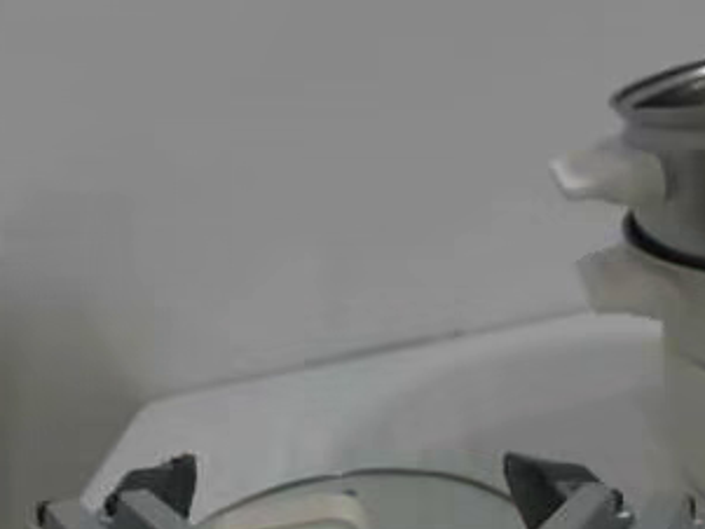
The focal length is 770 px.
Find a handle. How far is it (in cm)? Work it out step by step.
Pixel: (614, 174)
Edge pixels: (551, 172), (664, 172)
Size in pixels = 664 - 551 = 113 px
Real size ≈ 5.8 cm
Depth = focal length × real size / size in pixels = 770 × 5.8 / 113 = 39.5 cm
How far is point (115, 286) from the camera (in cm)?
76.9
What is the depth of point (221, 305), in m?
0.765
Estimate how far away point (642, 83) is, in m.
0.459
